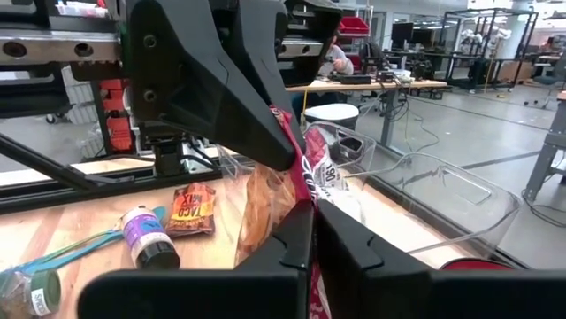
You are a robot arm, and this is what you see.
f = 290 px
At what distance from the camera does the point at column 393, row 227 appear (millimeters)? 447 millimeters
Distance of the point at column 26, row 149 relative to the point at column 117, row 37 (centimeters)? 45.5 centimeters
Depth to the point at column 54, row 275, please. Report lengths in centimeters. 29.9 centimeters
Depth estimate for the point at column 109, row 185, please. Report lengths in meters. 0.499 meters
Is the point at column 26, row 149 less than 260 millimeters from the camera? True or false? False
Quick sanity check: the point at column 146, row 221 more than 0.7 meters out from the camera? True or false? False
